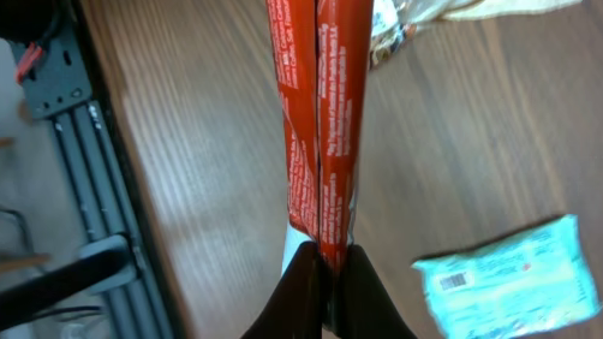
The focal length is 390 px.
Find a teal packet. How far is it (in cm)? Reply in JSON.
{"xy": [509, 290], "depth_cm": 30.7}
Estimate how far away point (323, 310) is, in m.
0.084
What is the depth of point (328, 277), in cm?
8.3
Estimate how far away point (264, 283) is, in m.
0.361
